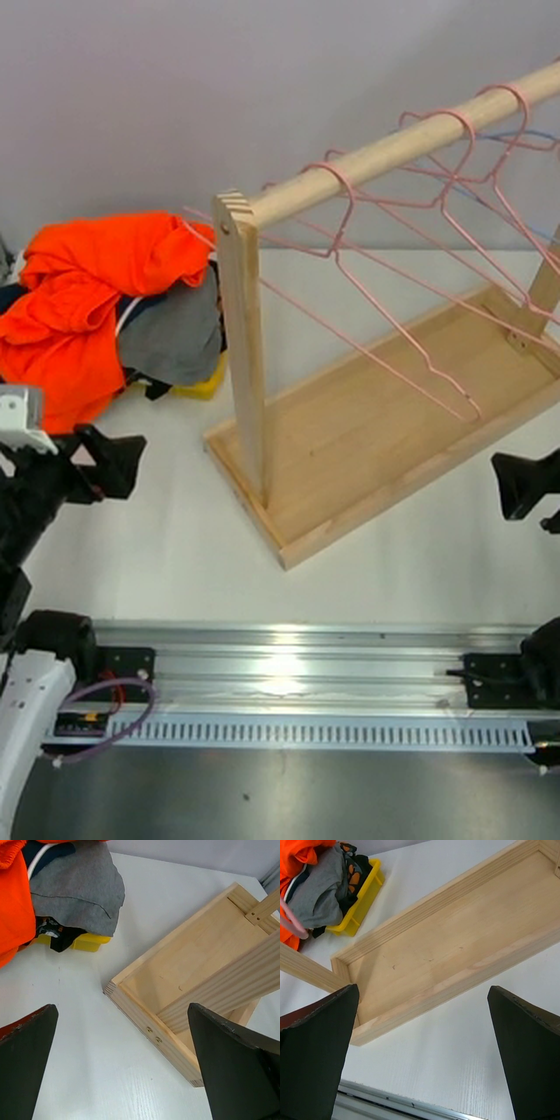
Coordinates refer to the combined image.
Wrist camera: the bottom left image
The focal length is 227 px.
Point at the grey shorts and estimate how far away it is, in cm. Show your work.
Pixel: (76, 887)
Endpoints: (39, 871), (124, 895)
Apparent size = sqrt((124 - 39)**2 + (895 - 871)**2) = 88 px
Real size ~ 12.5 cm
Depth = focal length * real size / apparent size = 227 * 12.5 / 88 = 32.2 cm
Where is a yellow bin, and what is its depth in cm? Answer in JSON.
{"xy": [86, 942], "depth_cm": 42.4}
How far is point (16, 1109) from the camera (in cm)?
9.3
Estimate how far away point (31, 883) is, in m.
0.31
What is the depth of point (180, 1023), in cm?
35.5
